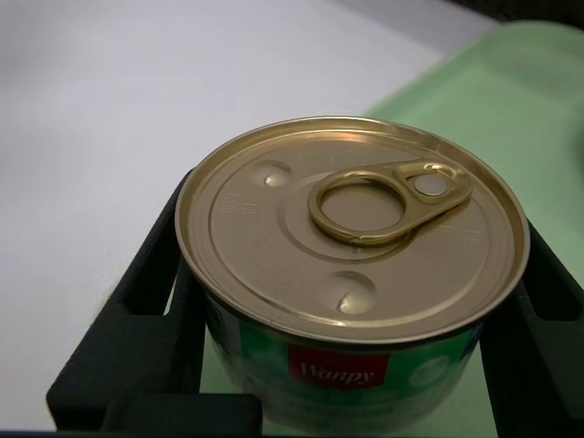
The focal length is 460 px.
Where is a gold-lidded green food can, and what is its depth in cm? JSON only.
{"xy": [350, 226], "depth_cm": 8.6}
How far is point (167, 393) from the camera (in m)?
0.062
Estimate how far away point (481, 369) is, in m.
0.142
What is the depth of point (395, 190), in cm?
9.2
